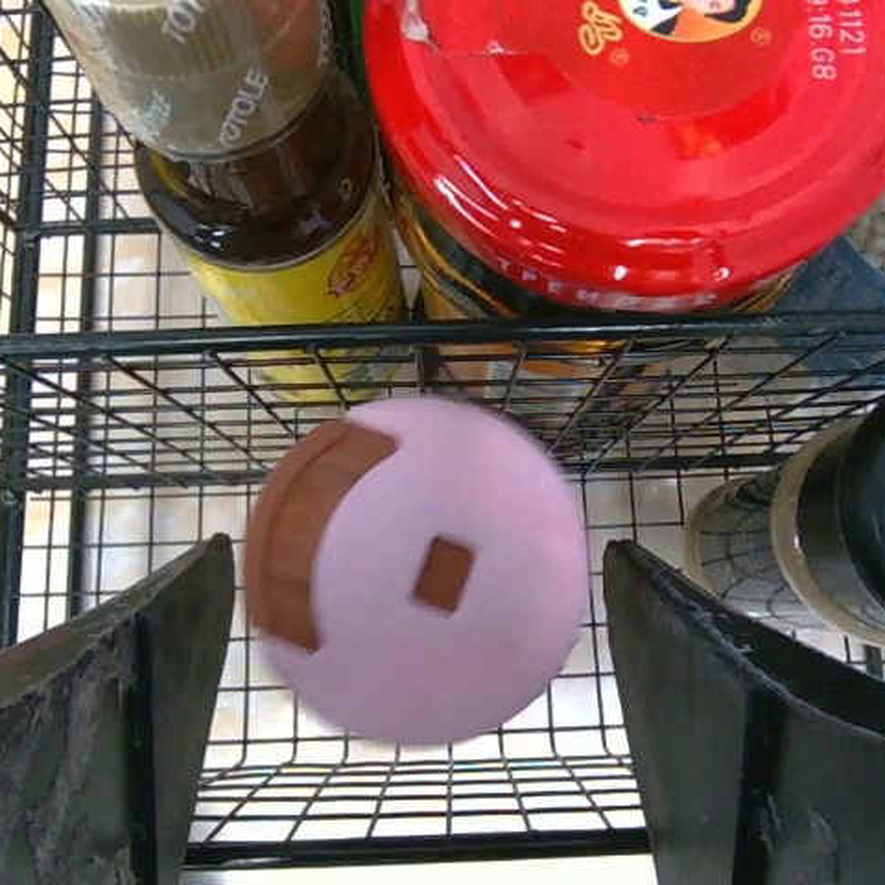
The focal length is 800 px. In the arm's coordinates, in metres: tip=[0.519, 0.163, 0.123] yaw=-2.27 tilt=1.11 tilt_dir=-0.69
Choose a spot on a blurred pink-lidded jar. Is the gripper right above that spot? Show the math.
Blurred pink-lidded jar: at (487, 646)
Spot straight below the gripper: (418, 557)
Offset right in the picture ≈ 0.011 m
Offset up in the picture ≈ -0.016 m
Picture right, in the arm's axes = (cos(yaw), sin(yaw)) = (cos(-2.27), sin(-2.27)) = (-0.644, -0.765)
Picture up, in the arm's axes = (-sin(yaw), cos(yaw)) = (0.765, -0.644)
Move = offset right × picture right + offset up × picture up = 0.011 × (-0.644, -0.765) + (-0.016) × (0.765, -0.644) = (-0.019, 0.002) m
Goal = tip + move = (0.519, 0.163) + (-0.019, 0.002) = (0.500, 0.165) m
Distance to move = √((-0.019)² + 0.002²) = 0.019 m
Lined up (within 0.02 m)? 0.019 < 0.02, so yes
